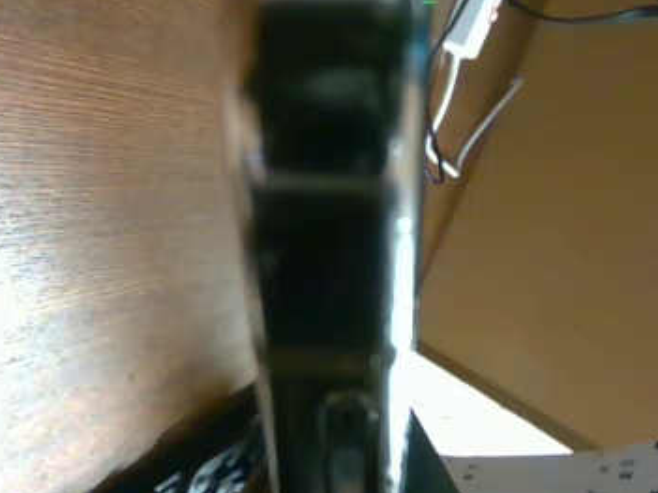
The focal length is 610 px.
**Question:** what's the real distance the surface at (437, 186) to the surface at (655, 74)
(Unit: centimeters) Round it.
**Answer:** 36 centimeters

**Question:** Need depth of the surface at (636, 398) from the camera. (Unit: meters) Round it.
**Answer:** 0.87 meters

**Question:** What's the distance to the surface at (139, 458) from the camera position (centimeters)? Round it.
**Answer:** 41 centimeters

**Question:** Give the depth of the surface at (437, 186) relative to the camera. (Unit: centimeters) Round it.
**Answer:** 79 centimeters

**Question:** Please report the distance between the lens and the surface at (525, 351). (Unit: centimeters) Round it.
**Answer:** 94 centimeters

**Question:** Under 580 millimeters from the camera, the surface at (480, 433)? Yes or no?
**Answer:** no

